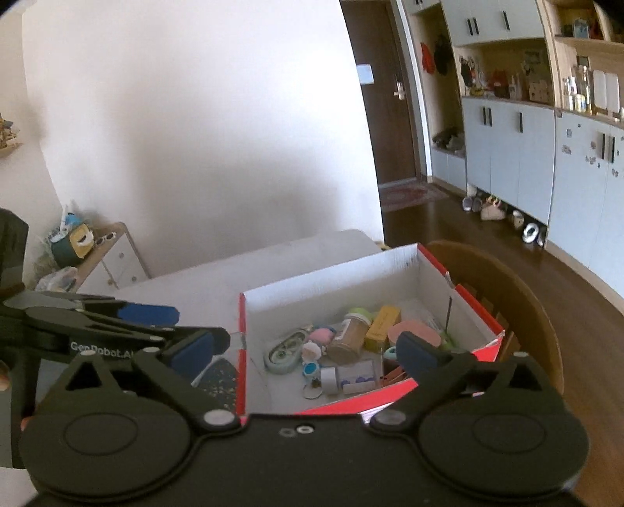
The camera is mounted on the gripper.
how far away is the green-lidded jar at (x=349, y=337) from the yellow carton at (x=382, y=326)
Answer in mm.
50
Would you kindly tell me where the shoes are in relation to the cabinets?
The shoes are on the floor under the white cabinets.
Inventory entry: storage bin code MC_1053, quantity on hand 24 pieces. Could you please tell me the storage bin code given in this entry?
MC_1053
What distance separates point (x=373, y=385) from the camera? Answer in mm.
317
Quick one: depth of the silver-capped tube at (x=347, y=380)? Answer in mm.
326
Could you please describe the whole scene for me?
An open box with red edges, filled with assorted small items, sits on a pale table in a home interior. Black gripper parts fill the foreground, and a wooden chair stands behind the box. In the background there are white walls, a dark door and tall white cabinets with shoes beneath them.
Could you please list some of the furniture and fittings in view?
Table, wooden chair, cabinets, shelves, drawer unit, door
